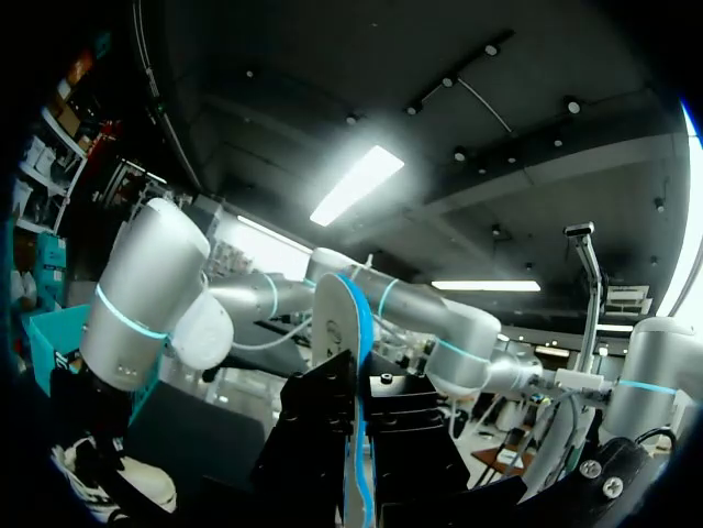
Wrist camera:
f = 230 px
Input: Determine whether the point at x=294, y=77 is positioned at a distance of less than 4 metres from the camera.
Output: Yes
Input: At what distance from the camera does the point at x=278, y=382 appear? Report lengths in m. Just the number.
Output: 1.17
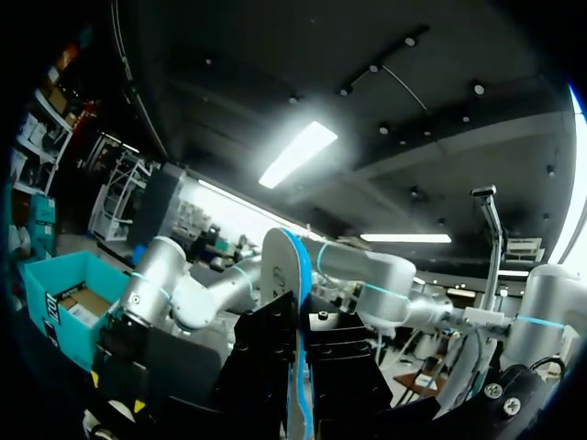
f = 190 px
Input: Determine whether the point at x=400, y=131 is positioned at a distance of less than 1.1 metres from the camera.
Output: No
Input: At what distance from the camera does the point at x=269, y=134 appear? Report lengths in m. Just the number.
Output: 2.82
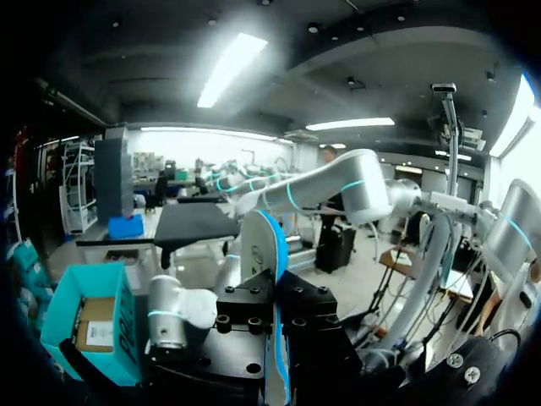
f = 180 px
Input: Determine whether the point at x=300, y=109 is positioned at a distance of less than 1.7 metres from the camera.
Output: No
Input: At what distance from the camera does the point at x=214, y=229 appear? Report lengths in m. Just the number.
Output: 1.34
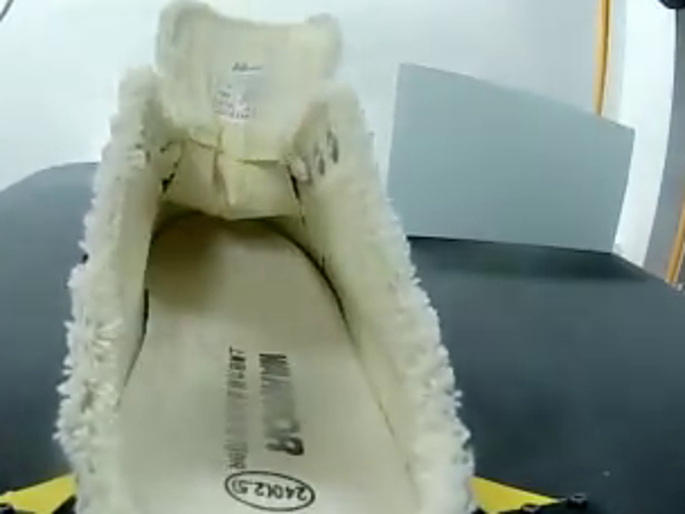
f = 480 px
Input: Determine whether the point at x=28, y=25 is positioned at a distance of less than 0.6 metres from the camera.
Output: No
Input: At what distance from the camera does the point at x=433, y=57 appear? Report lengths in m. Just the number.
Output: 1.52
